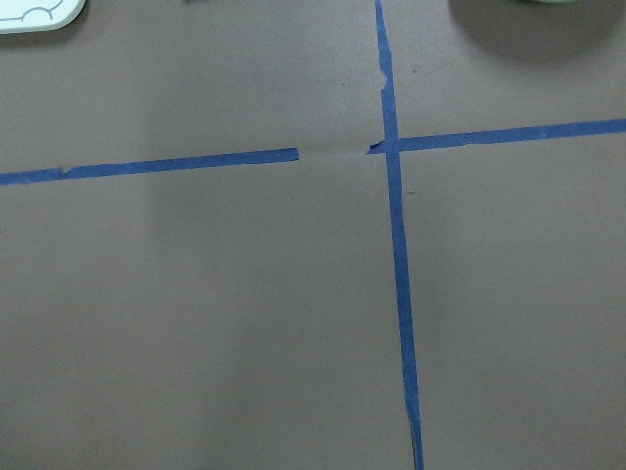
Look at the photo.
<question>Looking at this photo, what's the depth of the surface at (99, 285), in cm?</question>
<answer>~35.4 centimetres</answer>
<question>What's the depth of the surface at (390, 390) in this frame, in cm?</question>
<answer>~32.8 centimetres</answer>
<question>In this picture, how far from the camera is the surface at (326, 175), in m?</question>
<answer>~0.348 metres</answer>
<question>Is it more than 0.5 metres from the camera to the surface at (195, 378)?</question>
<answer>nope</answer>
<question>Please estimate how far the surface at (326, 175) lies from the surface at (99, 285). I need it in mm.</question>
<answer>~197 millimetres</answer>
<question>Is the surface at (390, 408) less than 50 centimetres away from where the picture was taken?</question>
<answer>yep</answer>
